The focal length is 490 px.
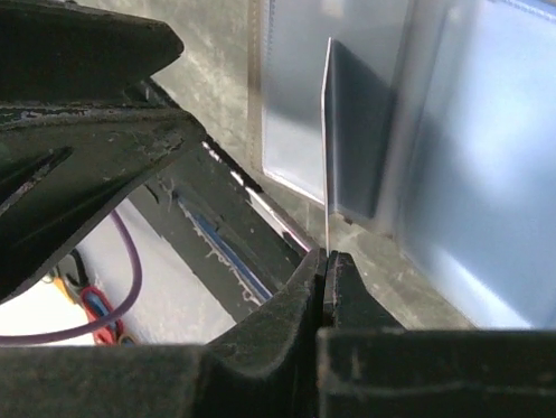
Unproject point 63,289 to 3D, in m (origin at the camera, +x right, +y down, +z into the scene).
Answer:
(-0.311, 0.118, 0.770)

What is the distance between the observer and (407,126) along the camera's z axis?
0.506 ft

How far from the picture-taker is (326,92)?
0.159 meters

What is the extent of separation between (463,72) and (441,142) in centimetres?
2.4

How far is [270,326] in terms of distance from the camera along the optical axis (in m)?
0.089

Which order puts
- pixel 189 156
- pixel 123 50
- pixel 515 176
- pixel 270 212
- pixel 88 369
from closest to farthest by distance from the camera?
pixel 88 369, pixel 515 176, pixel 123 50, pixel 270 212, pixel 189 156

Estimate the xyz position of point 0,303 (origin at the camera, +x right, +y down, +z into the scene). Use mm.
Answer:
(-77, 26, 150)

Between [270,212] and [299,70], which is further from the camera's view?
[270,212]

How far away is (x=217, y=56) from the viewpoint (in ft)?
0.792

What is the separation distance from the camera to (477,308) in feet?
0.496

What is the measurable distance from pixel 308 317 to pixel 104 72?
0.395 ft

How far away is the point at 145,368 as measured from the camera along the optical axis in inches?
1.36

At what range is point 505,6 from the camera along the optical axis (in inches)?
4.33

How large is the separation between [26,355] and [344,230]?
0.184 m

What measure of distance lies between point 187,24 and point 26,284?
154 mm

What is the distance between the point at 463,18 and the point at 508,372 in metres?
0.115

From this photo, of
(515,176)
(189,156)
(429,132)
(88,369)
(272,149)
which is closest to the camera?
(88,369)

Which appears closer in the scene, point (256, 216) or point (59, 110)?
point (59, 110)

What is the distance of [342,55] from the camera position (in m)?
0.155

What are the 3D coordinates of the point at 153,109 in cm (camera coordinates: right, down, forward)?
(-3.4, -2.8, 14.2)

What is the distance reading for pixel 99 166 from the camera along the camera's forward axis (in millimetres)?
146

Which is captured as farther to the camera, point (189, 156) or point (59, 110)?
point (189, 156)
